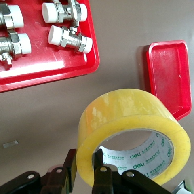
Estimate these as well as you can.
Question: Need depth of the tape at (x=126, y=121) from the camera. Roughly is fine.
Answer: About 0.13 metres

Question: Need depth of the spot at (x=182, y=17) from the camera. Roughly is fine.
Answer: About 0.73 metres

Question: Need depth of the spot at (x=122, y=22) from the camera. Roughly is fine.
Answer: About 0.52 metres

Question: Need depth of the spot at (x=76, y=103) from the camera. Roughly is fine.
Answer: About 0.44 metres

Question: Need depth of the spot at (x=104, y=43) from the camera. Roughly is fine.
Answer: About 0.48 metres

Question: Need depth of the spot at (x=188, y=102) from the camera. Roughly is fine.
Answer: About 0.75 metres

